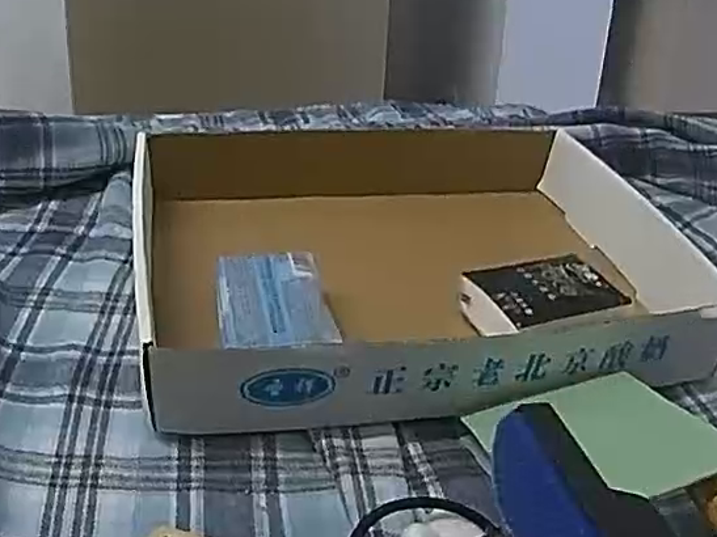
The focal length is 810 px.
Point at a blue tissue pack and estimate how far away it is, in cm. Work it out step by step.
Position in the image: (277, 300)
Edges: (216, 303), (325, 298)
Size in the image = sqrt((325 - 216)^2 + (303 - 298)^2) = 109 px
Actual size: about 4.2 cm
Distance = focal length * actual size / size in the image = 810 * 4.2 / 109 = 31.2 cm
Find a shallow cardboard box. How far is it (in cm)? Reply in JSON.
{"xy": [412, 383], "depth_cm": 26.9}
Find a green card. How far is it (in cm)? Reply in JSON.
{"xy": [628, 428], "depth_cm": 23.4}
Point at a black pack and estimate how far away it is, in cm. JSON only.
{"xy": [549, 294], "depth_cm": 31.7}
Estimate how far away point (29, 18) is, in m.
1.677
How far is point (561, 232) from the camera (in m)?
0.411
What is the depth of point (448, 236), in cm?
40.4
